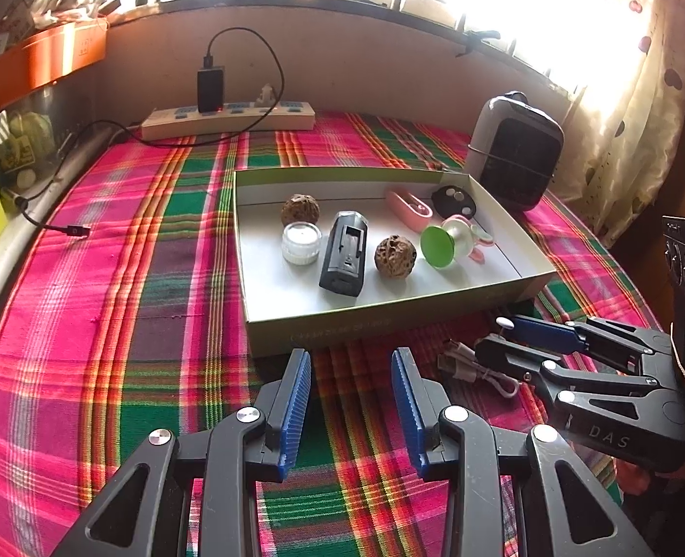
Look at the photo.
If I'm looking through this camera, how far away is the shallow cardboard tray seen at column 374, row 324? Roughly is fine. 17 centimeters
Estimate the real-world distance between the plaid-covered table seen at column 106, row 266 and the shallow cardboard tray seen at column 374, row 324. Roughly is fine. 20 centimeters
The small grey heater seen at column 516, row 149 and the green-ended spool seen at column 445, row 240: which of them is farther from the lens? the small grey heater
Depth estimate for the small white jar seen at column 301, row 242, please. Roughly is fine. 20 centimeters
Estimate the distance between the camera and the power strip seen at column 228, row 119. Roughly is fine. 35 centimeters
